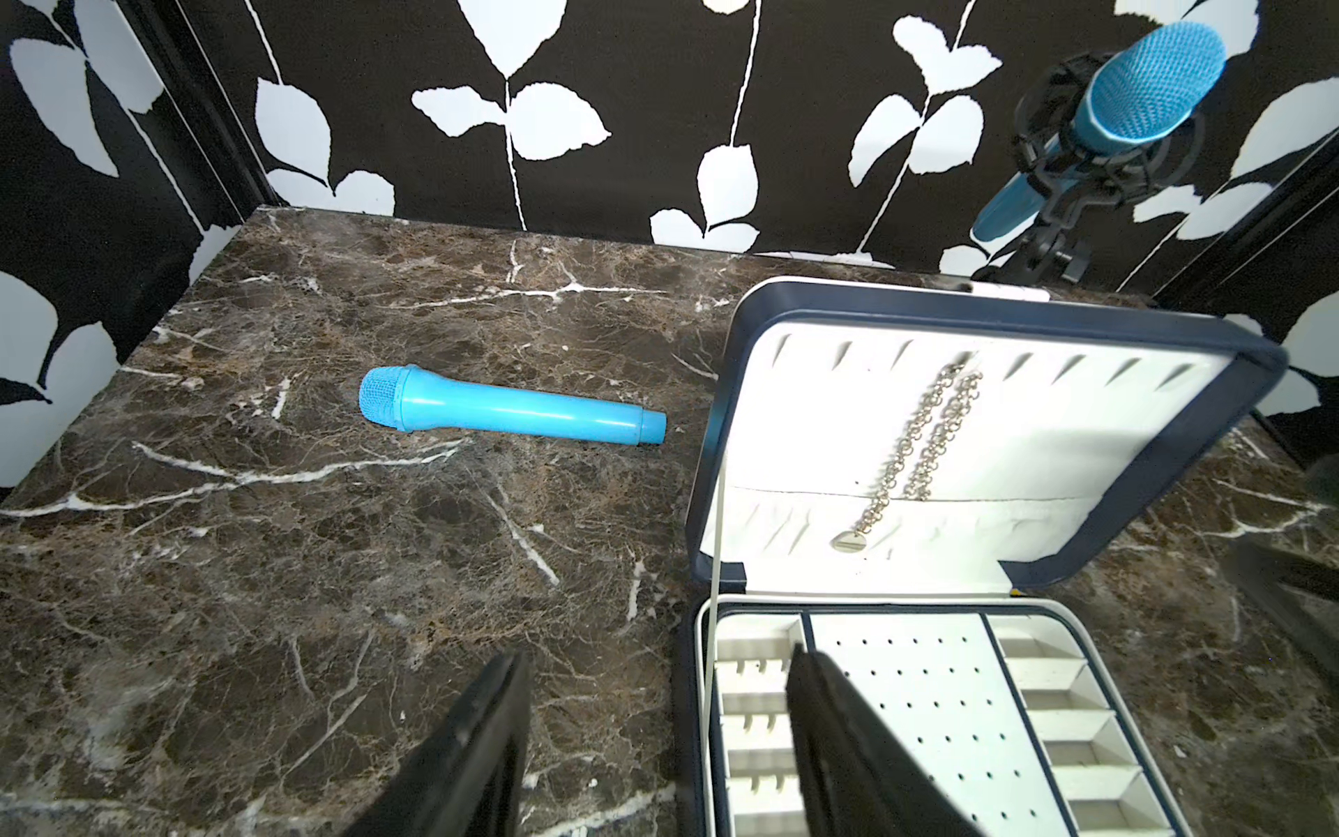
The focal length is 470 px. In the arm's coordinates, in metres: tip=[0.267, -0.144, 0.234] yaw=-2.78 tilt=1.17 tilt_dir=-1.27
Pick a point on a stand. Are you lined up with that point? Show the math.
Stand: pixel (1047, 218)
Going straight down, the gripper lands at: (602, 768)
Error right in the picture ≈ 0.243 m
Error up in the picture ≈ 0.244 m
Picture right, in the arm's axes = (cos(yaw), sin(yaw)) = (cos(-2.78), sin(-2.78)) = (-0.935, -0.354)
Picture up, in the arm's axes = (-sin(yaw), cos(yaw)) = (0.354, -0.935)
Move = error right * picture right + error up * picture up = 0.243 * (-0.935, -0.354) + 0.244 * (0.354, -0.935) = (-0.141, -0.314) m
New position = tip + move = (0.267, -0.144) + (-0.141, -0.314) = (0.126, -0.458) m
Length of the move = sqrt((-0.141)^2 + (-0.314)^2) = 0.344 m
Lined up (within 0.02 m)? 0.344 >= 0.02, so no
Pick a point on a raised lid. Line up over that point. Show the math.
Raised lid: pixel (1015, 323)
Going straight down, the gripper lands at: (602, 768)
Error right in the picture ≈ 0.144 m
Error up in the picture ≈ 0.121 m
Picture right, in the arm's axes = (cos(yaw), sin(yaw)) = (cos(-2.78), sin(-2.78)) = (-0.935, -0.354)
Picture up, in the arm's axes = (-sin(yaw), cos(yaw)) = (0.354, -0.935)
Move = error right * picture right + error up * picture up = 0.144 * (-0.935, -0.354) + 0.121 * (0.354, -0.935) = (-0.092, -0.164) m
New position = tip + move = (0.267, -0.144) + (-0.092, -0.164) = (0.175, -0.308) m
Length of the move = sqrt((-0.092)^2 + (-0.164)^2) = 0.188 m
Lined up before moving (within 0.02 m)? 0.188 >= 0.02, so no
